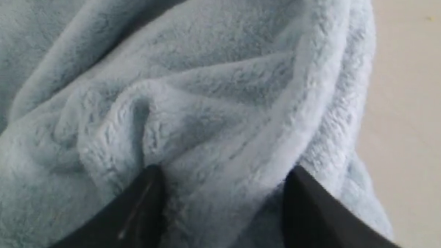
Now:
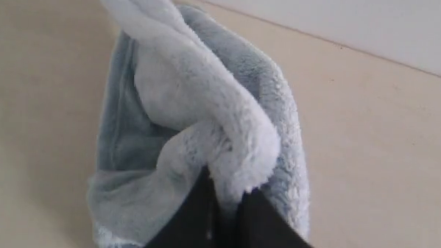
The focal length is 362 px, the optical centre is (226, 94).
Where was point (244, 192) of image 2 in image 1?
on the gripper
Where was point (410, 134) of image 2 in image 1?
out of view
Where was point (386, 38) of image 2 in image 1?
out of view
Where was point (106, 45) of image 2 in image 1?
out of view
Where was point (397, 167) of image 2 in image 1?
out of view
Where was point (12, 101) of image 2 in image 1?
out of view
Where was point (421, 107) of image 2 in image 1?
out of view
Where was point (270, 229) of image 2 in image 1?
on the gripper
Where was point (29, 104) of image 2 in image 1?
out of view
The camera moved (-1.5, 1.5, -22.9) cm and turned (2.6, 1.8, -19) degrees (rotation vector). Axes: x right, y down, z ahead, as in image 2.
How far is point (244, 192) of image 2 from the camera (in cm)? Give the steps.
Same point in image 1: it moves with the camera, so can't triangulate
Depth ≈ 9.7 cm
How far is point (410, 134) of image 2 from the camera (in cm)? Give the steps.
Same point in image 1: out of view, so can't triangulate
Depth ≈ 42.4 cm
